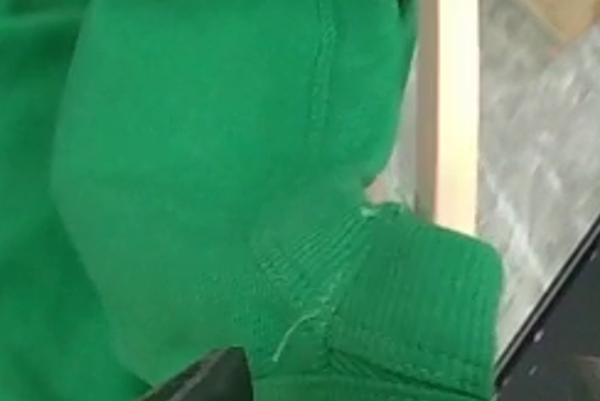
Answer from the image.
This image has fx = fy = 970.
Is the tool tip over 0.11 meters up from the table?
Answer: yes
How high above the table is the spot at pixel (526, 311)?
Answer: 0.000 meters
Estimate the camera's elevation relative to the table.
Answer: 0.396 meters
